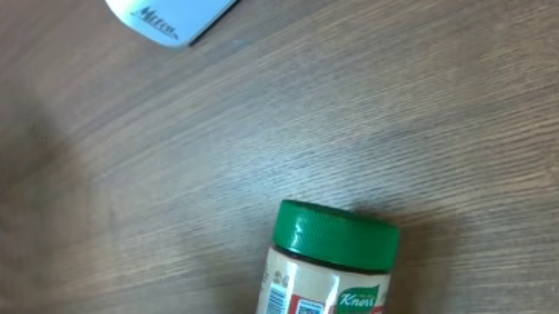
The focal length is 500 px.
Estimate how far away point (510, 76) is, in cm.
26.0
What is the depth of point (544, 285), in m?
0.244
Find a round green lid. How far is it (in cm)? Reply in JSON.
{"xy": [334, 236], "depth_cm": 23.9}
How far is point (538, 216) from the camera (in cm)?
24.8
